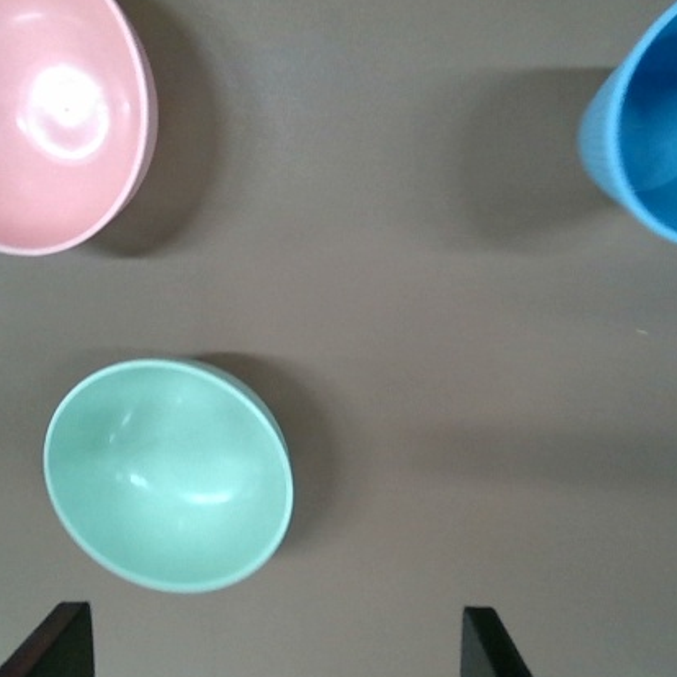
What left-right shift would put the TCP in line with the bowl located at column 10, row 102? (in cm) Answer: left by 14.9 centimetres
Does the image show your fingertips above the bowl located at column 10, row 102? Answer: nope
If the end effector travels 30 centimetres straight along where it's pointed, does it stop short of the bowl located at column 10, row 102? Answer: nope
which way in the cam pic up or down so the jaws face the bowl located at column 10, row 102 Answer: up
